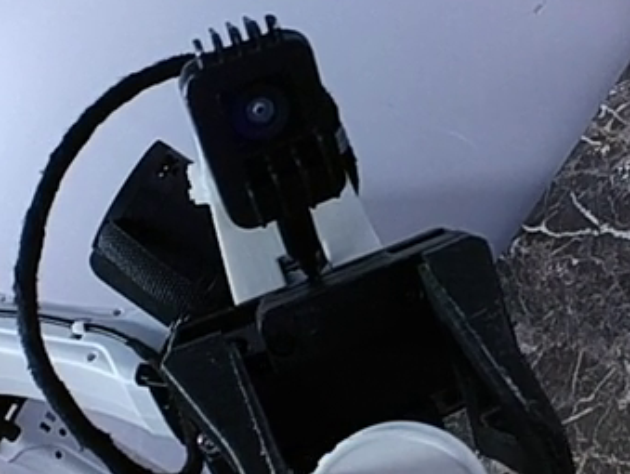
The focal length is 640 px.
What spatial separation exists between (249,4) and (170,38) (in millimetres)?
90

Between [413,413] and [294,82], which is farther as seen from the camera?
[413,413]

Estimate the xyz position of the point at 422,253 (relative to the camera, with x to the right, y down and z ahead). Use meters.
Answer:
(0.030, 0.005, 0.177)

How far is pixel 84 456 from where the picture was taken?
0.459 m

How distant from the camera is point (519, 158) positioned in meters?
0.701

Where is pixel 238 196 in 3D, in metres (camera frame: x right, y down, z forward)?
(-0.021, -0.011, 0.177)

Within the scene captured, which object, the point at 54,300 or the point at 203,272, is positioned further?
the point at 54,300

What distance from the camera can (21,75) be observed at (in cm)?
62.2

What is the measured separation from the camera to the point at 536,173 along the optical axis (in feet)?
2.319

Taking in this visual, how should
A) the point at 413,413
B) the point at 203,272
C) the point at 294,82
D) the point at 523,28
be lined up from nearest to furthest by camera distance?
the point at 294,82 < the point at 413,413 < the point at 203,272 < the point at 523,28

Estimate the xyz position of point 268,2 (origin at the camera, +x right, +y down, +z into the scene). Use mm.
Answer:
(-52, -242, 634)

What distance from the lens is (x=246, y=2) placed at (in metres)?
0.632

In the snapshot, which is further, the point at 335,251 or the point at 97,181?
the point at 97,181

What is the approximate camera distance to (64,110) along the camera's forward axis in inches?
25.06

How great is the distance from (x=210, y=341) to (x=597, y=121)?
59.4 centimetres

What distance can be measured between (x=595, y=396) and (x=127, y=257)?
0.343 m

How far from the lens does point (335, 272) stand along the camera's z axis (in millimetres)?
188

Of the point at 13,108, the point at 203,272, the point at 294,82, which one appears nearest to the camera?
the point at 294,82

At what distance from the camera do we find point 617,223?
0.514 meters

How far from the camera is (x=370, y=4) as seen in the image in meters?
0.648

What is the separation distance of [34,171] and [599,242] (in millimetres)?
573

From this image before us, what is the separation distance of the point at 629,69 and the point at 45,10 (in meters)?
0.642

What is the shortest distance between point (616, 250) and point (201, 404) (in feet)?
1.453
